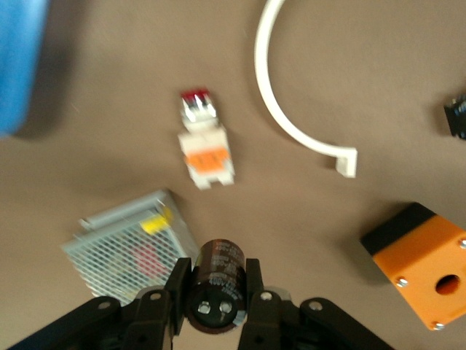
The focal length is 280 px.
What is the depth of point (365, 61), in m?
0.237
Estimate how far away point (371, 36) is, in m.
0.231
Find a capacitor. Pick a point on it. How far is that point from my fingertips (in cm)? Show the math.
Where the fingertips would meet: pixel (217, 284), depth ≈ 16.4 cm
Capacitor: pixel (215, 302), depth ≈ 12.7 cm
Forward = object depth − fingertip depth = 12.7 − 16.4 = -3.7 cm
Right of the fingertips ≈ 0.2 cm
Down from the fingertips ≈ -0.6 cm
Total distance = √(forward² + right² + down²) = √((-3.7)² + 0.2² + (-0.6)²) = 3.8 cm
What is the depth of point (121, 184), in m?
0.270
